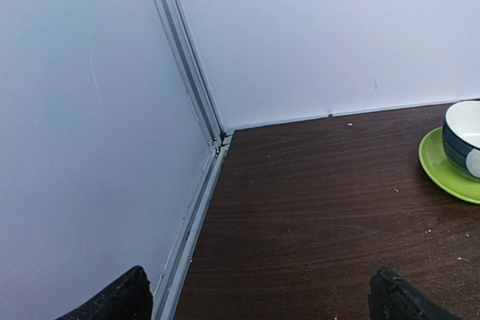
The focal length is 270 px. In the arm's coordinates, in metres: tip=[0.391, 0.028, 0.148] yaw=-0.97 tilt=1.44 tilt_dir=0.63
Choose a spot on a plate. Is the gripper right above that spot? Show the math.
Plate: pixel (470, 190)
Spot straight below the gripper: below the picture
Gap right in the picture ≈ 0.214 m
Gap up in the picture ≈ 0.121 m
Picture right, in the arm's axes = (cos(yaw), sin(yaw)) = (cos(-0.97), sin(-0.97)) = (0.565, -0.825)
Picture up, in the arm's axes = (-sin(yaw), cos(yaw)) = (0.825, 0.565)
Move = gap right * picture right + gap up * picture up = 0.214 * (0.565, -0.825) + 0.121 * (0.825, 0.565) = (0.221, -0.108) m
Goal = tip + move = (0.391, 0.028) + (0.221, -0.108) = (0.612, -0.080) m
Distance to move = sqrt(0.221^2 + (-0.108)^2) = 0.246 m
Lined up (within 0.02 m)? 0.246 >= 0.02, so no
